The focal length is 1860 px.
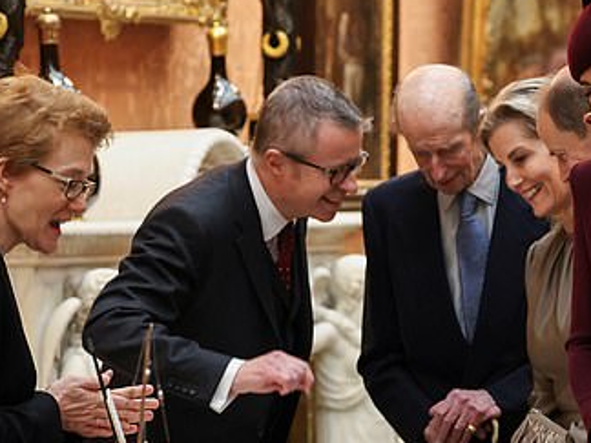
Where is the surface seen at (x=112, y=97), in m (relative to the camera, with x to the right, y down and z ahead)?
(-0.67, -0.46, 6.89)

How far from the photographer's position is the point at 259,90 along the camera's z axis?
7597mm

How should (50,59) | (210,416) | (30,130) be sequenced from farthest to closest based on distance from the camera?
(50,59) → (210,416) → (30,130)

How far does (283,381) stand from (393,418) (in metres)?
1.12

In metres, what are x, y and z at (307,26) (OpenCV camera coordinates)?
(0.05, -0.80, 7.66)

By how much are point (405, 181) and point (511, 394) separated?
681 mm

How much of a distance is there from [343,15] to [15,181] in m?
4.39

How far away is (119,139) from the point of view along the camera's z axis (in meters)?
6.52

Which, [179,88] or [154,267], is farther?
[179,88]

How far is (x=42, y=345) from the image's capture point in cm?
601

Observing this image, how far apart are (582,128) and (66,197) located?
1.22 m

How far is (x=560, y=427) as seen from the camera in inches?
156

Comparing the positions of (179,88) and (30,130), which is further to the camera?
(179,88)

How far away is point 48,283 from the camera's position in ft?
19.9

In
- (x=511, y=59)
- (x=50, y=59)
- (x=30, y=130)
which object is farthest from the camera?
(x=511, y=59)

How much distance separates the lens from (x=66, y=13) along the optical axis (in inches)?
255

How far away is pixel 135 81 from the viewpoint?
6993 mm

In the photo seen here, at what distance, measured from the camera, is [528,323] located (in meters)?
4.30

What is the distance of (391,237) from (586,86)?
116cm

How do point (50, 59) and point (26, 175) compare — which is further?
point (50, 59)

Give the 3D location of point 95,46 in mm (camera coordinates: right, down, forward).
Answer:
(-725, -635, 6814)

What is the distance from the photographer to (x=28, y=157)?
3533mm

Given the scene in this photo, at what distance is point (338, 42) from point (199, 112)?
1070 millimetres
